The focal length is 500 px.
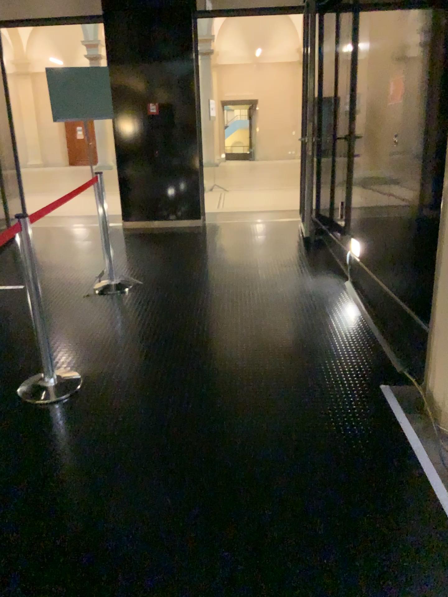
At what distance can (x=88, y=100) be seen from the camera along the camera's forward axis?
4.00 m

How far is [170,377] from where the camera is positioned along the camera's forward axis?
299cm

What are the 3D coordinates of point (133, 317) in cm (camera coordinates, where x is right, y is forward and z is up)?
(-71, 393, -20)

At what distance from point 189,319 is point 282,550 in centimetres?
220

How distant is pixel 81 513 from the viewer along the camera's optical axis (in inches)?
79.5

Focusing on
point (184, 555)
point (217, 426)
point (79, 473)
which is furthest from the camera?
point (217, 426)

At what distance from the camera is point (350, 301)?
4055 mm

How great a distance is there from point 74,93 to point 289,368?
2.75 m

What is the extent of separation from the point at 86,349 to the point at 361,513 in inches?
82.0

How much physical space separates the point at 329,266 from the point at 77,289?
2.41 meters

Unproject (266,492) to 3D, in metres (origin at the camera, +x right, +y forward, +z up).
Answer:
(0.18, 2.09, -0.83)

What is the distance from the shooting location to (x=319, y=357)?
317 centimetres

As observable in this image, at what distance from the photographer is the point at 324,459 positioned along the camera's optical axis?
7.43 ft

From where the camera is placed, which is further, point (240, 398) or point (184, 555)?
point (240, 398)

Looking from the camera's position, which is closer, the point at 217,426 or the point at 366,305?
the point at 217,426

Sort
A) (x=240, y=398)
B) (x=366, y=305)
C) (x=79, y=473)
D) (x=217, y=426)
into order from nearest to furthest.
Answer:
(x=79, y=473)
(x=217, y=426)
(x=240, y=398)
(x=366, y=305)

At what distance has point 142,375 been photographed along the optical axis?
303 centimetres

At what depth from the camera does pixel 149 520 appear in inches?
77.3

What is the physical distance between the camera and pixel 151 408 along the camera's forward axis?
8.85 ft

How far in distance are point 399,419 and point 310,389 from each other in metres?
0.53

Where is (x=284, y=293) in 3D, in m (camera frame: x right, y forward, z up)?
(0.53, 4.27, -0.02)

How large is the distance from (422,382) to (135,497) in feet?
5.16

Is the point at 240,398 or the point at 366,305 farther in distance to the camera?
the point at 366,305
